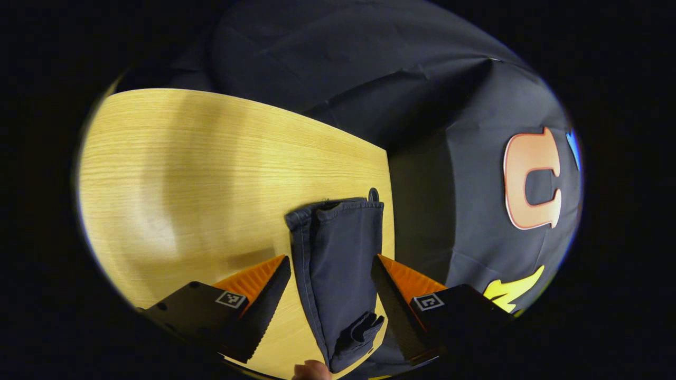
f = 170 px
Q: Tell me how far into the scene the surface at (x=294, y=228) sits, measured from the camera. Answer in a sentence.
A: The range from the camera to the surface at (x=294, y=228) is 228 mm.
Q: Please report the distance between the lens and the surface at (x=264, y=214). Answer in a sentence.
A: The camera is separated from the surface at (x=264, y=214) by 203 mm.
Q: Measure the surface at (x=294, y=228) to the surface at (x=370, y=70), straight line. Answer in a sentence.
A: distance from the surface at (x=294, y=228) to the surface at (x=370, y=70) is roughly 505 mm
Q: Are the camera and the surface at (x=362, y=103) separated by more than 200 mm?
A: yep
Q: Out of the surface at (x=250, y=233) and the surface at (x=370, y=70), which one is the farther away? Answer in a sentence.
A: Between the surface at (x=250, y=233) and the surface at (x=370, y=70), the greater distance from the camera belongs to the surface at (x=370, y=70).
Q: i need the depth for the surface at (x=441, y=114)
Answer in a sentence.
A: The surface at (x=441, y=114) appears at a camera distance of 346 mm.
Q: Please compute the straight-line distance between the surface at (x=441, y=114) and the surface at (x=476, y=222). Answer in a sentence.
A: Measured in 3D, the distance from the surface at (x=441, y=114) to the surface at (x=476, y=222) is 332 mm.
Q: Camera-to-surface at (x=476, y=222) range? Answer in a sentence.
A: The surface at (x=476, y=222) sits 311 mm from the camera.
